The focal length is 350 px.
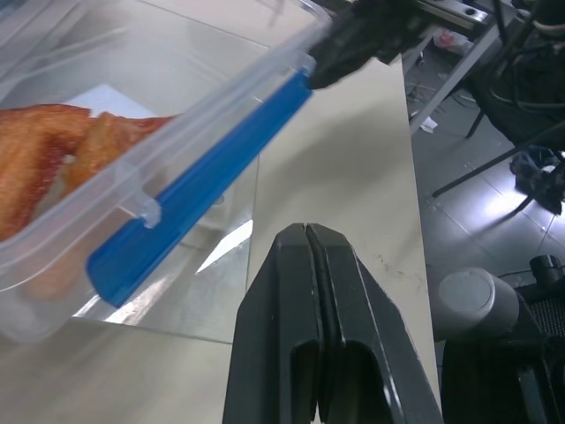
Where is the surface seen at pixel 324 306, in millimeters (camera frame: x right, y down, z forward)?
(8, 17, 64)

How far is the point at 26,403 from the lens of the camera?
12.9cm

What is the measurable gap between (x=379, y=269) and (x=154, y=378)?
14.3 cm

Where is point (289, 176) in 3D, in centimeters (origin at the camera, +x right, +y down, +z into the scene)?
(0.5, -2.5, 23.8)

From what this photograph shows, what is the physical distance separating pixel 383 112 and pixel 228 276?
227 mm

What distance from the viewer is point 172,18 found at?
29.7 centimetres

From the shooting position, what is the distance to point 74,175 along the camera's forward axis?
151mm

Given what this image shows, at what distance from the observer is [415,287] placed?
22.6 cm

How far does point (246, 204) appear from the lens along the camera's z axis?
0.215 meters

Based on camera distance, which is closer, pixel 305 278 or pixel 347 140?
pixel 305 278

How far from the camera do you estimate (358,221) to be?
239 mm

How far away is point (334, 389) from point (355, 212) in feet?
0.617

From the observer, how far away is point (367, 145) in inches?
11.30

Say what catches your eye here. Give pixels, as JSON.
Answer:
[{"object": "blue clip strip", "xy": [199, 181]}]

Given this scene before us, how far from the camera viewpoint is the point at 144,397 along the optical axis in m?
0.143

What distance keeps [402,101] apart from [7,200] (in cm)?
32.9

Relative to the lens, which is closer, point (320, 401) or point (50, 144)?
point (320, 401)

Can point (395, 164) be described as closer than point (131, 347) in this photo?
No
